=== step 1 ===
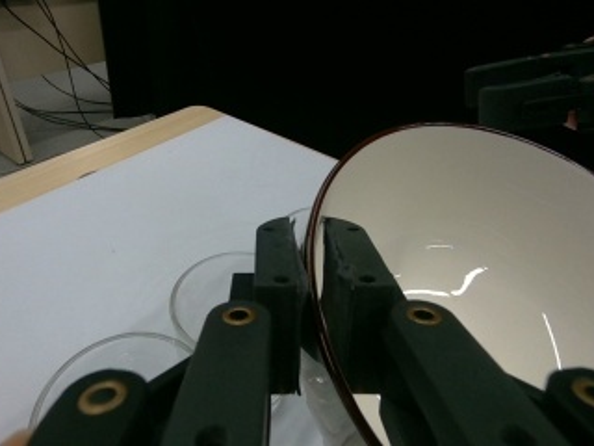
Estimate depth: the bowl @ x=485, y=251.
170 mm

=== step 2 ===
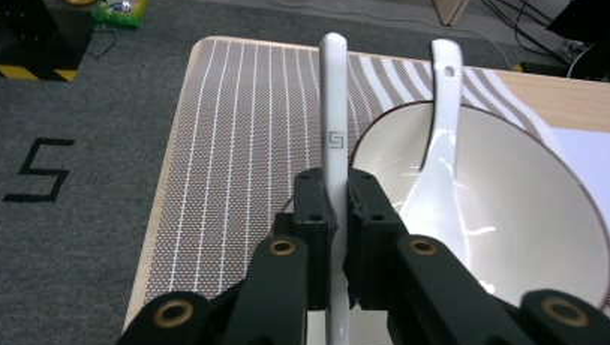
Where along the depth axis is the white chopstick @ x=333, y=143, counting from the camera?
83 mm

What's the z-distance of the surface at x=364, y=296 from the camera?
79 mm

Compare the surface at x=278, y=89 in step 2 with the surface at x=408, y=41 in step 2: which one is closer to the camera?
The surface at x=278, y=89 in step 2

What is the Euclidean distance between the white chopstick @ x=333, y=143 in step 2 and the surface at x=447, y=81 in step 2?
109 mm

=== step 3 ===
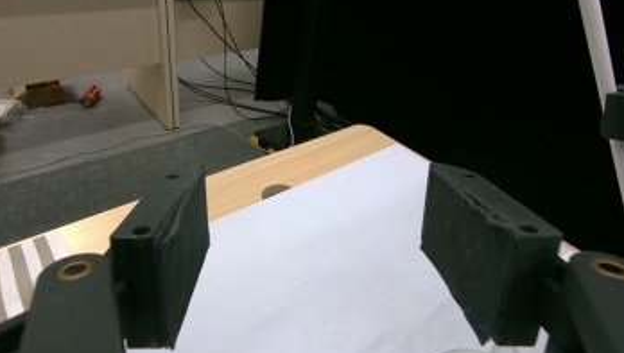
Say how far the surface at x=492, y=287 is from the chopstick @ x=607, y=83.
179 mm

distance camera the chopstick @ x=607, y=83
200 mm

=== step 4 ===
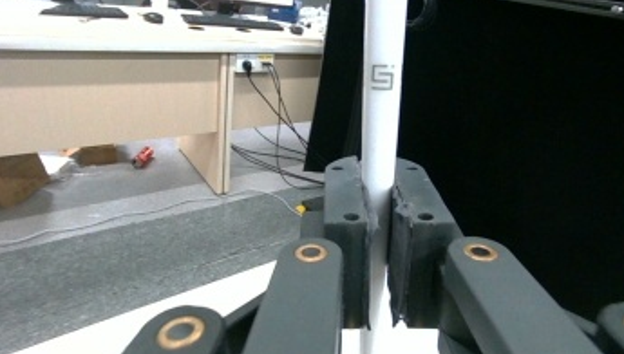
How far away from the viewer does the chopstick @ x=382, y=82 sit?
85 mm

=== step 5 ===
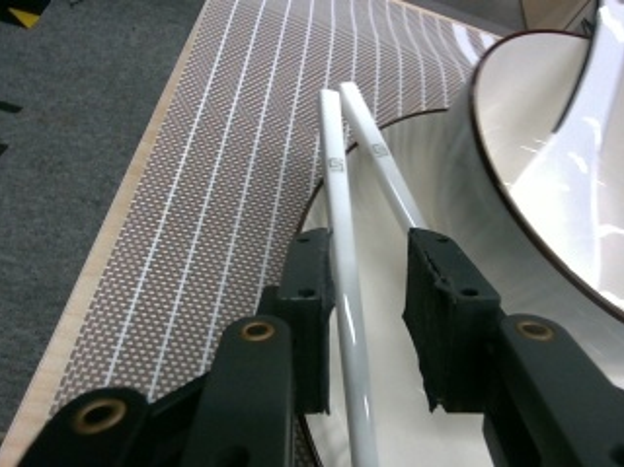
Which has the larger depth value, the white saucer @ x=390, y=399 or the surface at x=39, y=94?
The surface at x=39, y=94

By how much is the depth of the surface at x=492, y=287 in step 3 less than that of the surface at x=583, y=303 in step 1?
81 mm

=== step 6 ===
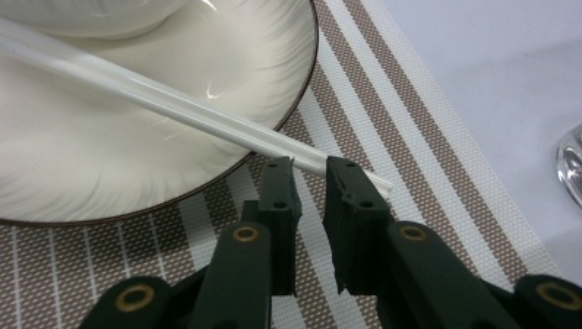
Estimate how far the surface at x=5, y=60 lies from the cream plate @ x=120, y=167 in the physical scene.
81 mm

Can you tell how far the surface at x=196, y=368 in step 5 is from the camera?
132 mm

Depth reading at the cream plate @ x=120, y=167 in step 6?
130 mm

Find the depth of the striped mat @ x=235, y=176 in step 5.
169 mm

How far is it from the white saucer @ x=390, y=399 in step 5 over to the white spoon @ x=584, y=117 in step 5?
115 mm

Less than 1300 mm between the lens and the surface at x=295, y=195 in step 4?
No

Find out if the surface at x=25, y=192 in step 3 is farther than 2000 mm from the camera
No

